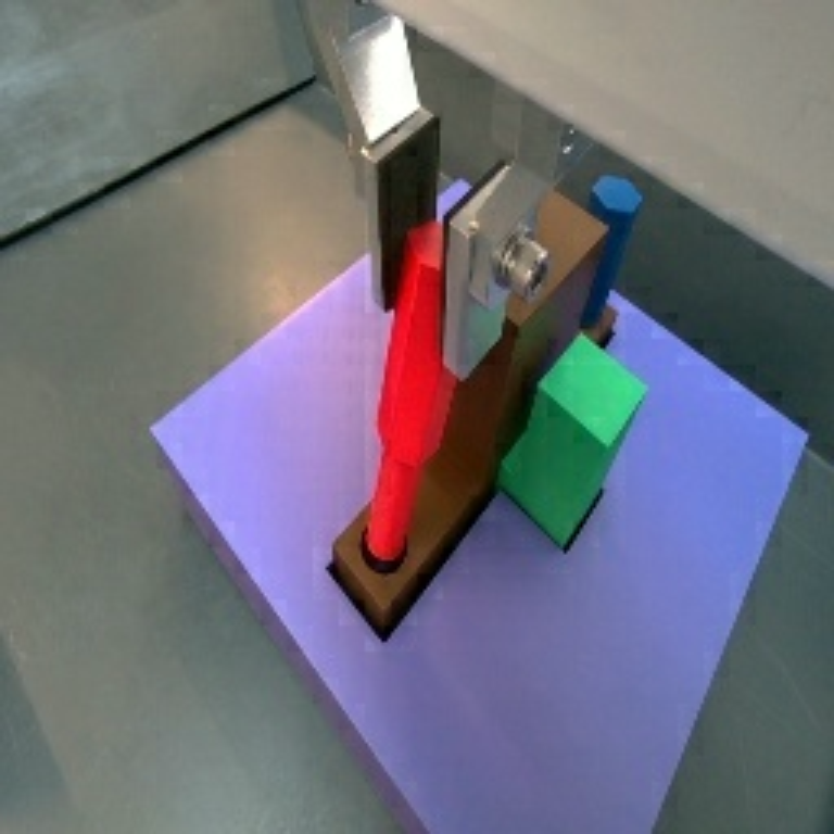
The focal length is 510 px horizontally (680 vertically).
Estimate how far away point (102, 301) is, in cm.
34.6
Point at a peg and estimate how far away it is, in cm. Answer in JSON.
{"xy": [408, 408], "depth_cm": 16.3}
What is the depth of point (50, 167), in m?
0.379
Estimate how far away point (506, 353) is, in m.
0.172
